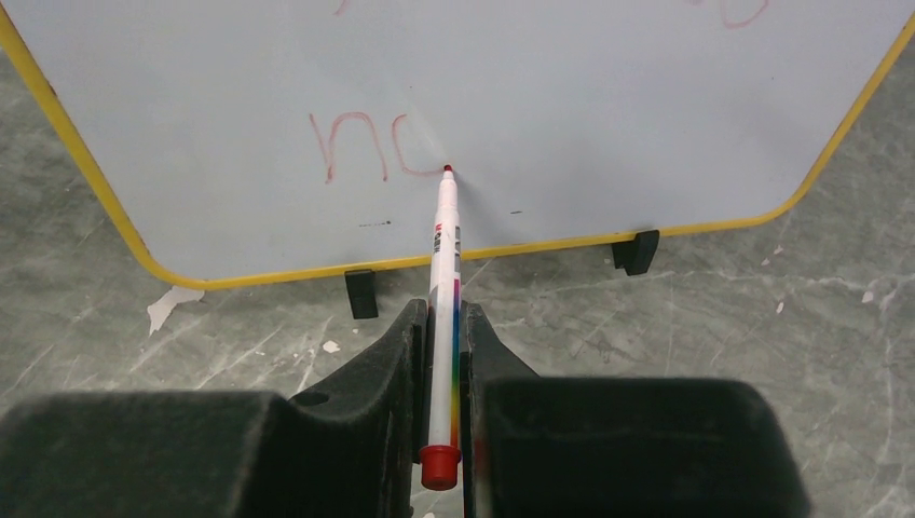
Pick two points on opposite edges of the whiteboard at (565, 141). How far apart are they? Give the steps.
Real size ≈ 32.6 cm
Endpoints: (82, 141), (829, 141)
Size in pixels = 829 − 82 = 747 px
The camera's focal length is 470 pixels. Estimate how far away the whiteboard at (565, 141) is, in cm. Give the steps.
Distance = focal length × real size ÷ size in pixels = 470 × 32.6 ÷ 747 = 20.5 cm
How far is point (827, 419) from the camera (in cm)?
30.7
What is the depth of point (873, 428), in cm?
31.3
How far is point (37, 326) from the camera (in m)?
0.226
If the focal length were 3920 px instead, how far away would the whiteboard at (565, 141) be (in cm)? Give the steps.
Distance = focal length × real size ÷ size in pixels = 3920 × 32.6 ÷ 747 = 171.1 cm
